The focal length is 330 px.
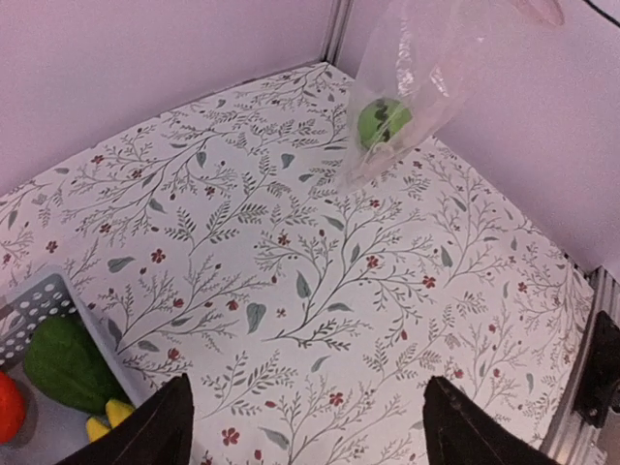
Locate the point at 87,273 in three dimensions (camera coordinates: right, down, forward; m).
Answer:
(-0.241, 0.049, 0.306)

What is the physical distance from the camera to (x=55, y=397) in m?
0.187

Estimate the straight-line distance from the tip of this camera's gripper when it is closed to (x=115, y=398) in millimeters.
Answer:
211

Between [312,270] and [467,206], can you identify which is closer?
[312,270]

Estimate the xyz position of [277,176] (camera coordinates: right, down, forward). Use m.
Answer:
(-0.039, -0.068, 0.431)

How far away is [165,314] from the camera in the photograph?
0.989ft

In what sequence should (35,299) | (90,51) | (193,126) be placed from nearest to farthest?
(35,299) < (90,51) < (193,126)

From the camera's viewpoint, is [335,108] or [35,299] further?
[335,108]

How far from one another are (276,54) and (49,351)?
23.83 inches

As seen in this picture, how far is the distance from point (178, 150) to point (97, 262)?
0.192 meters

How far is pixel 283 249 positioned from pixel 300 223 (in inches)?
1.68

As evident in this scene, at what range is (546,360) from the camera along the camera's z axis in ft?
1.102

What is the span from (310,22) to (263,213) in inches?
17.51

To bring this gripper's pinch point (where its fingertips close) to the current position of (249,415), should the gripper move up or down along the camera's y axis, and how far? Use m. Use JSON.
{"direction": "down", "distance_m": 0.116}

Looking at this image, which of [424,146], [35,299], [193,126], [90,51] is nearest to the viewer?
[35,299]

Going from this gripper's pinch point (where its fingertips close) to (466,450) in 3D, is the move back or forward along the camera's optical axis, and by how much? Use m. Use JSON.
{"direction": "back", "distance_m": 0.032}

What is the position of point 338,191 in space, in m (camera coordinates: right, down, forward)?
(0.042, -0.049, 0.434)

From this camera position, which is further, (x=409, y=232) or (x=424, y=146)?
(x=424, y=146)

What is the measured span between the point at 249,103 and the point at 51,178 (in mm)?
332

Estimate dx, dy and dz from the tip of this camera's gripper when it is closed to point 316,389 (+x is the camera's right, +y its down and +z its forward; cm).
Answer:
(0.8, 10.0, 19.3)

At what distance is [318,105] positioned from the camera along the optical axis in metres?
0.545

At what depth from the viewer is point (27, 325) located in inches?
8.51

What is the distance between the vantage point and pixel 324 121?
518 mm

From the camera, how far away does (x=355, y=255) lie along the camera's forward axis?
381mm

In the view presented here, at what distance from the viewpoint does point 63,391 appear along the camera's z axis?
7.46 inches

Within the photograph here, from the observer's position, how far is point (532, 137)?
47.0 cm

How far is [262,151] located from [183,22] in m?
0.235
